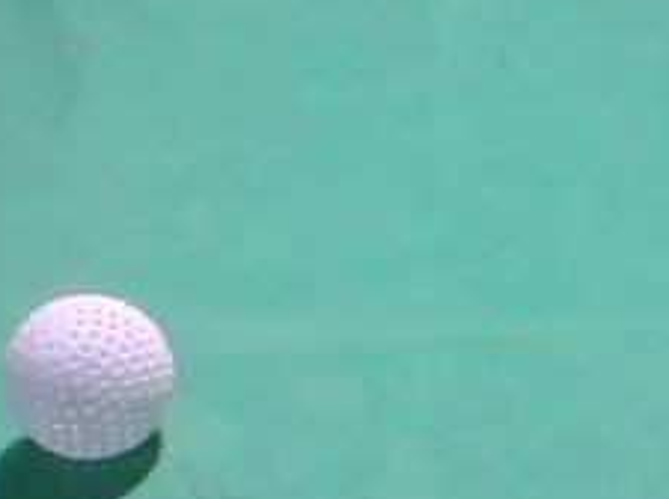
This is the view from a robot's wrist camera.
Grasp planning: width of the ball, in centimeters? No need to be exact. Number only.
4
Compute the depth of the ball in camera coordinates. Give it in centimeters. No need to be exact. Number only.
34
